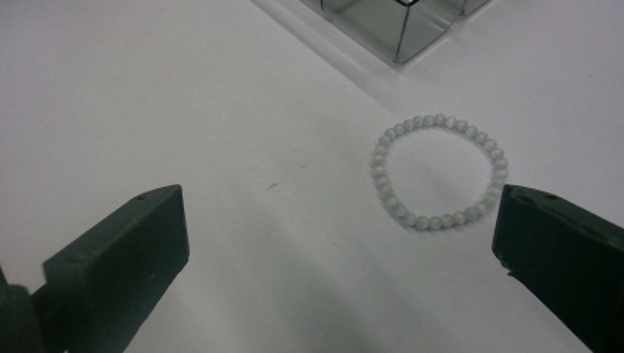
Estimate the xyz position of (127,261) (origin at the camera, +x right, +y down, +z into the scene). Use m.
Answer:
(-0.038, 0.017, 0.066)

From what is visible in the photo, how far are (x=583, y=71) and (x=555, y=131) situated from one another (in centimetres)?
5.0

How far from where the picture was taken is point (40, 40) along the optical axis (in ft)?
0.715

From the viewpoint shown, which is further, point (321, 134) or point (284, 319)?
point (321, 134)

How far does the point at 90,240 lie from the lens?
63mm

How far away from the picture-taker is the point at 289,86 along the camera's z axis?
0.188 metres

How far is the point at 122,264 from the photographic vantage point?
6.4 cm

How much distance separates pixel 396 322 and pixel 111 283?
0.109 m

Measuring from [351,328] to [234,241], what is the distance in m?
0.064

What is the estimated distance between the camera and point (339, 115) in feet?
0.579

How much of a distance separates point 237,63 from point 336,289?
14.5cm

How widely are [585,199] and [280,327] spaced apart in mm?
152

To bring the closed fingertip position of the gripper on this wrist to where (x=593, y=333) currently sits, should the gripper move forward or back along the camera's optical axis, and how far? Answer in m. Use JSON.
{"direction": "back", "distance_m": 0.046}

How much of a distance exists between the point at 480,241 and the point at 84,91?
0.236 m

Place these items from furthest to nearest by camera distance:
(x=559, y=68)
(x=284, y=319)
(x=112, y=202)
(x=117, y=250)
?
(x=559, y=68), (x=112, y=202), (x=284, y=319), (x=117, y=250)

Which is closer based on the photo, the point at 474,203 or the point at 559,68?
the point at 474,203

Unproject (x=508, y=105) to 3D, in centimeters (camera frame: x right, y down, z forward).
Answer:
(10.9, -4.0, 17.4)

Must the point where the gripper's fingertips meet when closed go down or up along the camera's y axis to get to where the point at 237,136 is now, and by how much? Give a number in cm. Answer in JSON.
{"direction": "up", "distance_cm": 3.1}

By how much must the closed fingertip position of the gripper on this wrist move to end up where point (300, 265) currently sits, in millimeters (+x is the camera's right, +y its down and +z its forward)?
(-13, 31, 30)

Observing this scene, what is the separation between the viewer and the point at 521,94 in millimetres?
177

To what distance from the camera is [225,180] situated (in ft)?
0.535

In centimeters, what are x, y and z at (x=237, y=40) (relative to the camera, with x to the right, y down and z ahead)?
(-4.8, -8.9, 20.7)

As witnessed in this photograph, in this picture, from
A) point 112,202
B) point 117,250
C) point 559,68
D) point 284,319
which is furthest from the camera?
point 559,68

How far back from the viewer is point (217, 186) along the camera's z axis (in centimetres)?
16.2

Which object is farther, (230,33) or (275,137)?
(230,33)

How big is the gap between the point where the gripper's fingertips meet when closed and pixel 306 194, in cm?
4.6

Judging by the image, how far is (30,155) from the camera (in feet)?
0.578
